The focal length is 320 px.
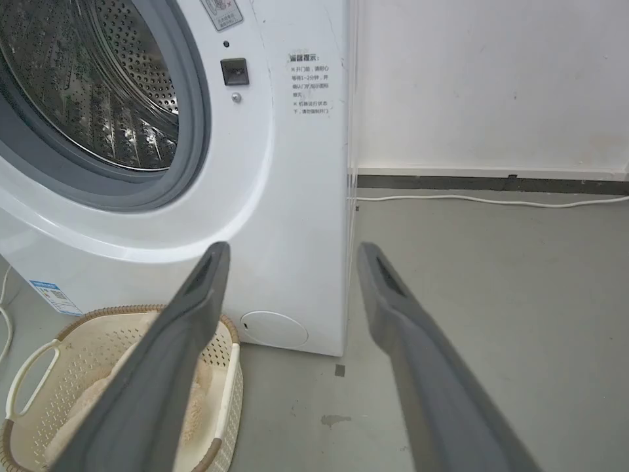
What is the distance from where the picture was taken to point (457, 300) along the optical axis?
2.173 ft

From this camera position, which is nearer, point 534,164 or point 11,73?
point 11,73

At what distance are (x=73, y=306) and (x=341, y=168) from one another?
0.627 m

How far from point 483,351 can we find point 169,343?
635mm

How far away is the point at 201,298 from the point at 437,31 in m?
0.781

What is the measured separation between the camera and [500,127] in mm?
781

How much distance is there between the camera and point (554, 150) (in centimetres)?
79.6

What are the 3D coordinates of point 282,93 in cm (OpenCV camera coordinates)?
(-2.7, -11.7, 26.1)

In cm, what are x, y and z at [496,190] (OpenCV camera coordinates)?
(47.4, -12.0, 88.2)

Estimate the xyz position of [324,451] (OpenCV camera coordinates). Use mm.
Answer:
(14, 321, 479)

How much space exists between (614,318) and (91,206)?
0.897 metres

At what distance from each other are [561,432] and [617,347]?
7.92 inches

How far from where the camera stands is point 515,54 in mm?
677

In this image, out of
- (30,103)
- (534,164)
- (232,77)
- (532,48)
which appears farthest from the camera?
(534,164)

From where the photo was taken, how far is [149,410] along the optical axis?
2.21 inches

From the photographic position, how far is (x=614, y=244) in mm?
736

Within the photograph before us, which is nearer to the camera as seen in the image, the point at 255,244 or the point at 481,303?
the point at 255,244

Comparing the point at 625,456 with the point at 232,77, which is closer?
the point at 232,77

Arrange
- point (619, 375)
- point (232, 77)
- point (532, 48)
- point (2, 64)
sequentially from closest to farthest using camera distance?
point (232, 77), point (2, 64), point (619, 375), point (532, 48)

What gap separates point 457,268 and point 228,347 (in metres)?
0.504

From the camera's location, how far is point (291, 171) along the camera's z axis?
0.310 metres

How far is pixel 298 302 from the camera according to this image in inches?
18.05

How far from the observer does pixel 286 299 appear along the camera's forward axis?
18.02 inches
